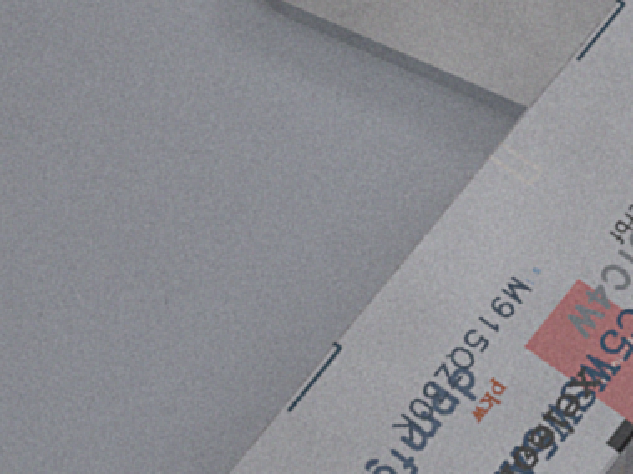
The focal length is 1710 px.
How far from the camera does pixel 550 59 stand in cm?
49.5

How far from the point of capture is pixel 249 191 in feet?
1.622

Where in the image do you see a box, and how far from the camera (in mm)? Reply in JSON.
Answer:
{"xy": [538, 368], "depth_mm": 303}

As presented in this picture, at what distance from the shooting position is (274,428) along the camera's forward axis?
0.305 meters

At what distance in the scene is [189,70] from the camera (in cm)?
51.2
